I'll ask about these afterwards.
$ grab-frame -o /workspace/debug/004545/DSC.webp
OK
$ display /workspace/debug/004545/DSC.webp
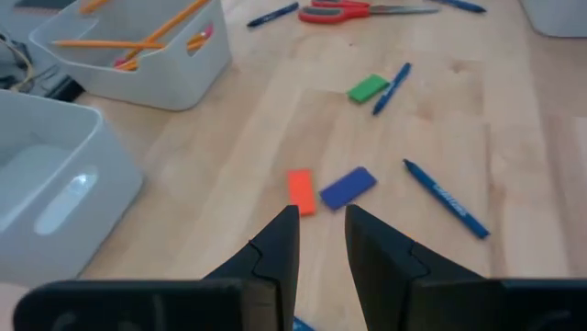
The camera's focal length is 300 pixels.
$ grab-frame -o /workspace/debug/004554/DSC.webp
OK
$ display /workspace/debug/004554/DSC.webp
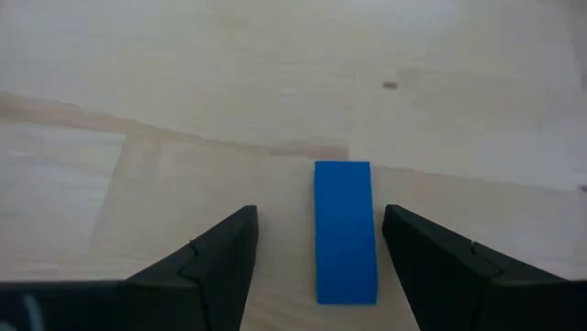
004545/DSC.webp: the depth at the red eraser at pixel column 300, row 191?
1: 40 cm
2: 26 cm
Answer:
2
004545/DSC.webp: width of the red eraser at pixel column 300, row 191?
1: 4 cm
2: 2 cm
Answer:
2
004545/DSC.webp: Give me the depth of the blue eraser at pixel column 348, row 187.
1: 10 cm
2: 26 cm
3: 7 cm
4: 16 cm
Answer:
2
